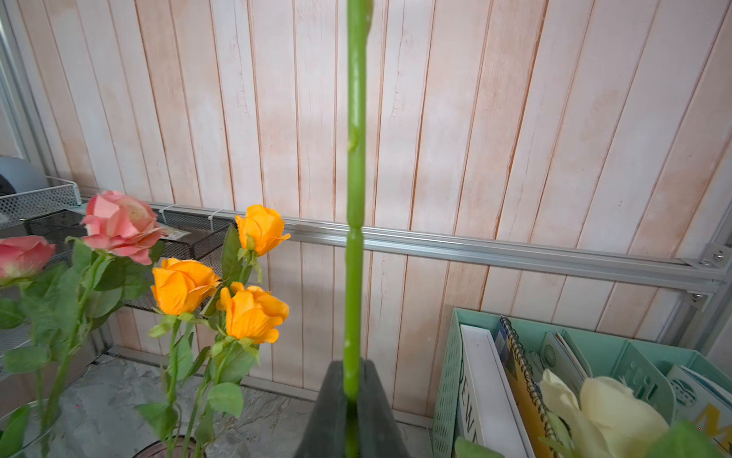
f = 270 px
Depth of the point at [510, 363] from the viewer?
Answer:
0.383 meters, roughly.
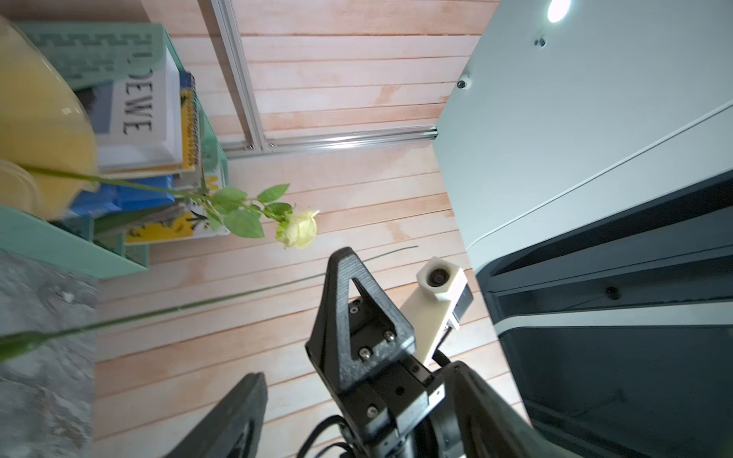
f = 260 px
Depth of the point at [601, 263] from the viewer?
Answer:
1.957 meters, roughly.
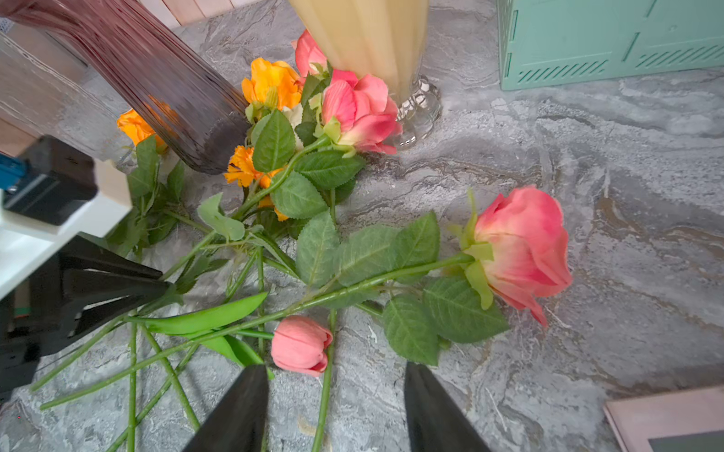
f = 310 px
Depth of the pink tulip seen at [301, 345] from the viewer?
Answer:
0.234 meters, roughly.
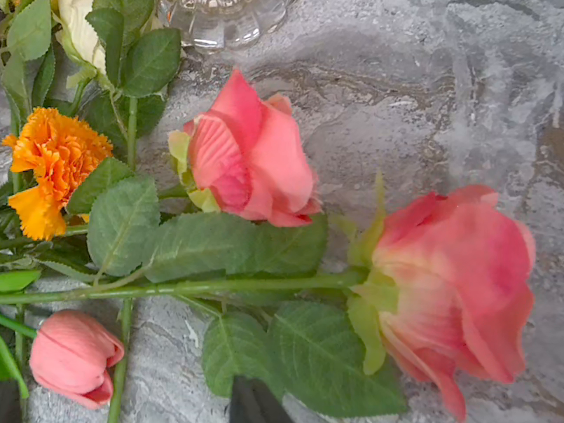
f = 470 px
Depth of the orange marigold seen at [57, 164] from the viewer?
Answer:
0.218 meters, roughly.
